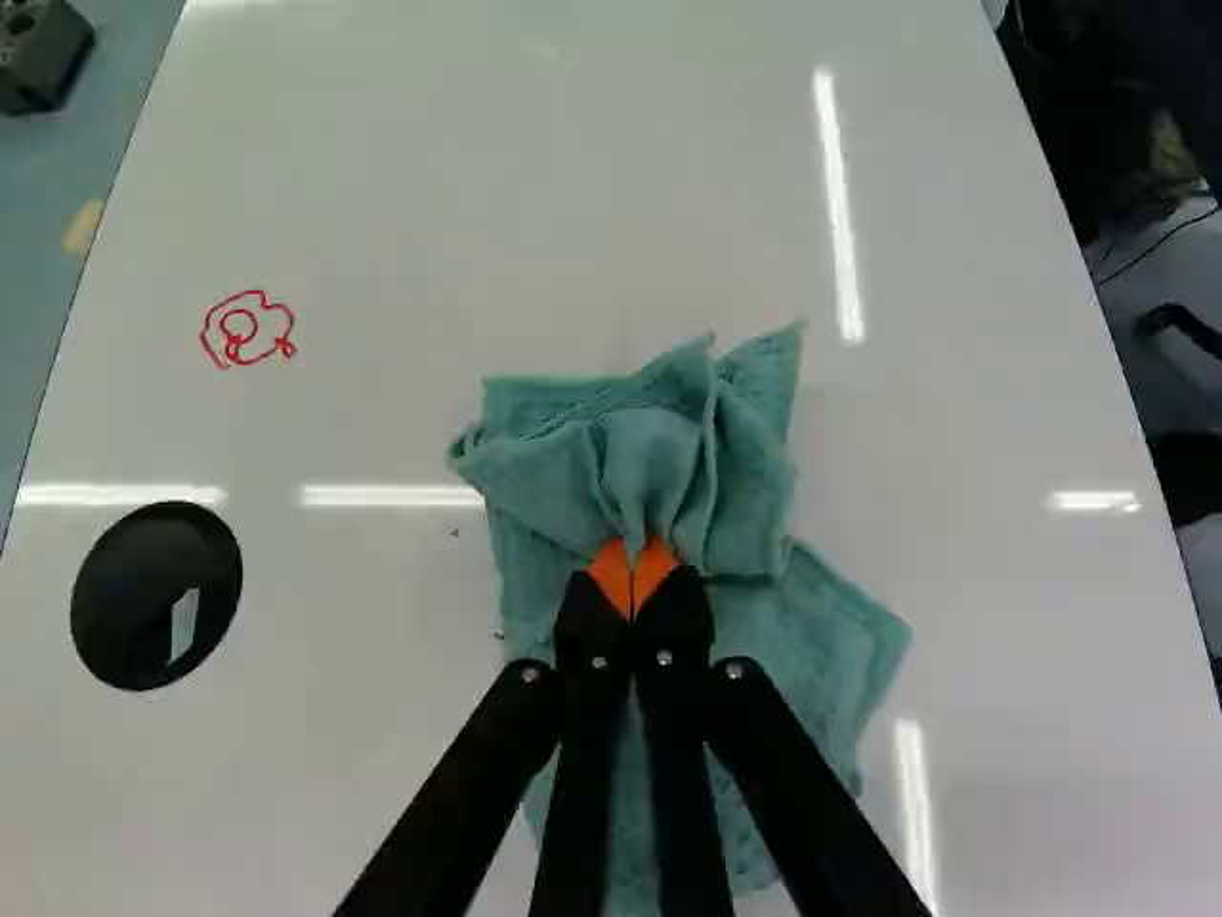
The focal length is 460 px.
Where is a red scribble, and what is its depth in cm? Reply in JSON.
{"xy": [251, 331], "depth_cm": 25.1}
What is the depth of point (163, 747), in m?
0.198
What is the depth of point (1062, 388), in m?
0.239
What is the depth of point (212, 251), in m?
0.264
